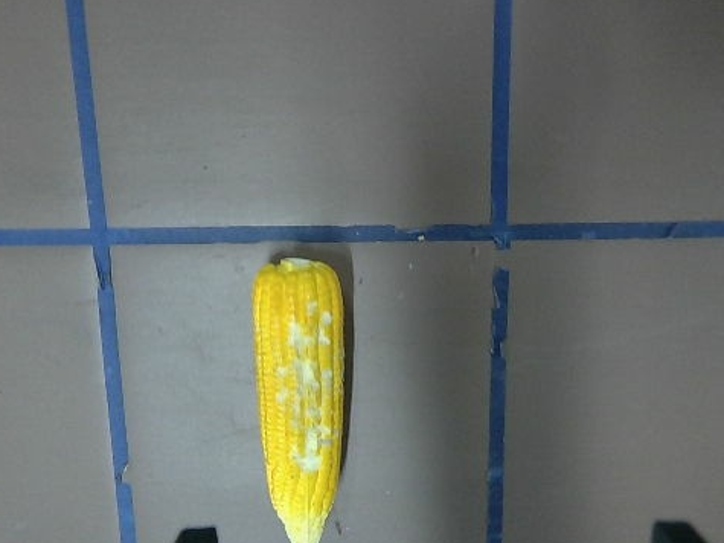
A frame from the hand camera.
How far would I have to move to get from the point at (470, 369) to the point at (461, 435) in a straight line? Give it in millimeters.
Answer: 45 millimeters
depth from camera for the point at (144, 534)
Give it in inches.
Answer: 18.3 inches
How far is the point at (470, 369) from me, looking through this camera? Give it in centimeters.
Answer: 44.0 centimeters
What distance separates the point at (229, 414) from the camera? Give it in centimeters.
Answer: 44.8 centimeters
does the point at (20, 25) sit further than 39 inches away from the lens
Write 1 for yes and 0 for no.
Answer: 0
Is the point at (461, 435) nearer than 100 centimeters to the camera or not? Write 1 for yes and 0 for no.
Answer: 1
